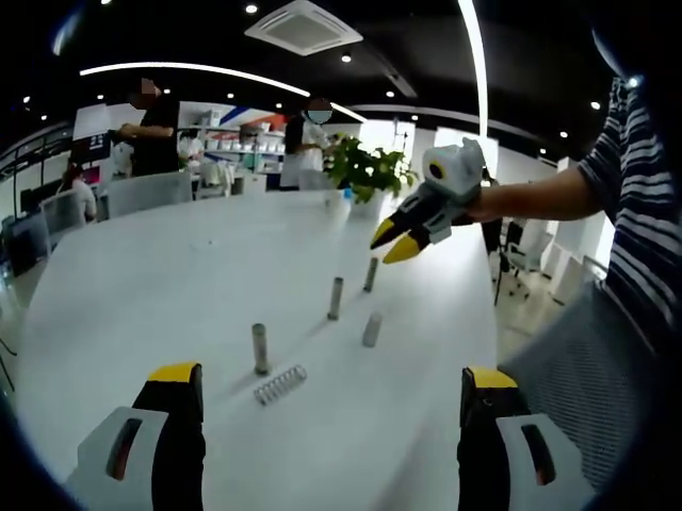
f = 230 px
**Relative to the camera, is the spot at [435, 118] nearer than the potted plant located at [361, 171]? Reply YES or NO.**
NO.

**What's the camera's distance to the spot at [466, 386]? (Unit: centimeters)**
8.5 centimeters.

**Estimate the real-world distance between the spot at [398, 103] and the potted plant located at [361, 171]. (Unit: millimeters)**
4670 millimeters.

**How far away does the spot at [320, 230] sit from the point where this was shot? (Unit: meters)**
0.658 meters.

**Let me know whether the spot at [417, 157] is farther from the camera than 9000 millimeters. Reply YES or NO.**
NO.

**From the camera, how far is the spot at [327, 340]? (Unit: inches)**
9.9 inches.

